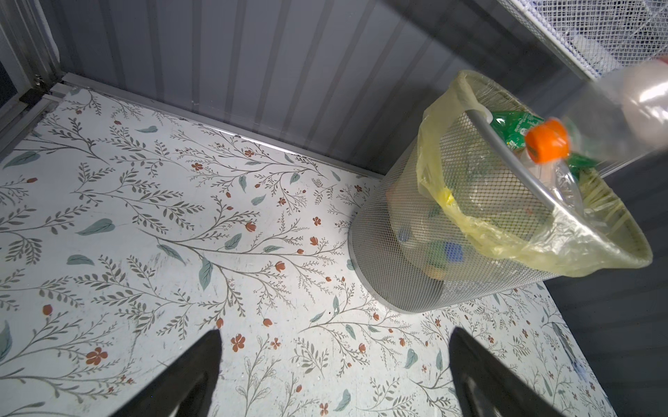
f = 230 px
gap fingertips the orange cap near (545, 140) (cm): 26.7
